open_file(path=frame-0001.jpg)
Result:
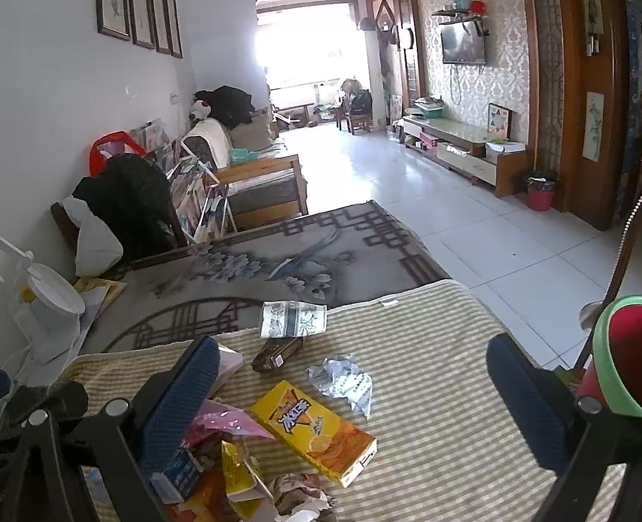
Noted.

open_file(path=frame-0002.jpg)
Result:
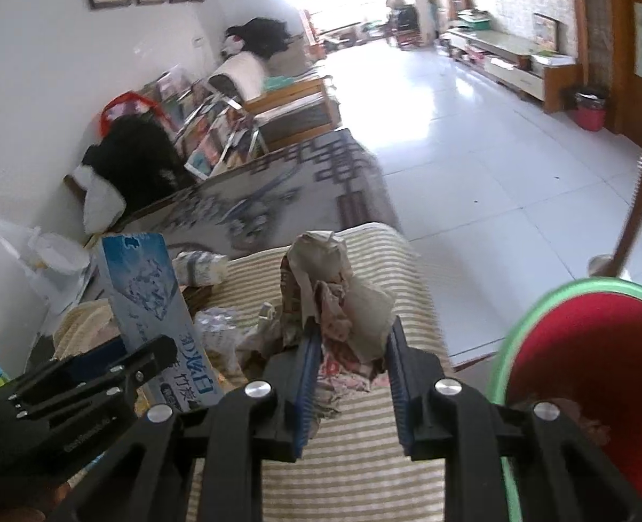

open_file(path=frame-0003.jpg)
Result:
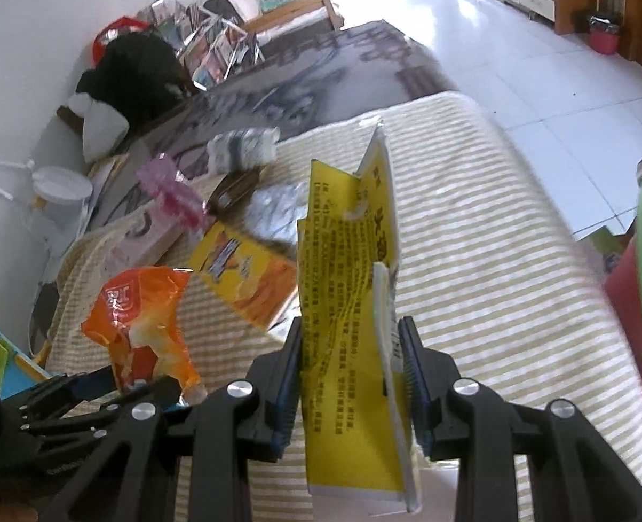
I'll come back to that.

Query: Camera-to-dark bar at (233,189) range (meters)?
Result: about 0.36 m
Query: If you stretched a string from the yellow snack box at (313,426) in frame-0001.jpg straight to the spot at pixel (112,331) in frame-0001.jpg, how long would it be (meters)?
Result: about 0.46 m
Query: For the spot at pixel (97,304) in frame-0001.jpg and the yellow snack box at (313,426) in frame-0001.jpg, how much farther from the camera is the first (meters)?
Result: about 0.29 m
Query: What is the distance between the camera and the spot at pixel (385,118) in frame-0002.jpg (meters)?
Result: about 2.42 m
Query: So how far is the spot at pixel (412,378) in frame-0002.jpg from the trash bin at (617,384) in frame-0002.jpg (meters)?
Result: about 0.35 m
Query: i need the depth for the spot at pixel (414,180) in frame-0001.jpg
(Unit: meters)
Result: about 2.86 m
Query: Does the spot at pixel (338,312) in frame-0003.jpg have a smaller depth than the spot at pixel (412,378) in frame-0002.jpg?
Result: nope
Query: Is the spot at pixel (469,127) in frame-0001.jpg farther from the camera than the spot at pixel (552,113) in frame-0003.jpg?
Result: yep
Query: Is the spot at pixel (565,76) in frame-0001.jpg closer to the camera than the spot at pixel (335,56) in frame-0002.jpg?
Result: yep
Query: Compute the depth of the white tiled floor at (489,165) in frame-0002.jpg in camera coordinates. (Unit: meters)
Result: about 1.61 m
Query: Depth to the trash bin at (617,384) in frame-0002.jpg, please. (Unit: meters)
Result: about 0.23 m
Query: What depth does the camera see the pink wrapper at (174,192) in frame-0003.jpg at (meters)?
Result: about 0.35 m
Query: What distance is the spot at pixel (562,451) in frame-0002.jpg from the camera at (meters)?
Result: about 0.05 m
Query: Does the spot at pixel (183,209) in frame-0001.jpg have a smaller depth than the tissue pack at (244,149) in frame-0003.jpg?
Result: nope
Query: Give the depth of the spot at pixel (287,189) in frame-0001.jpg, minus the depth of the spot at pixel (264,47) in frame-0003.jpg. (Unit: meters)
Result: 0.45 m
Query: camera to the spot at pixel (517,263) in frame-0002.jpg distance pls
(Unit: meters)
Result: about 1.14 m
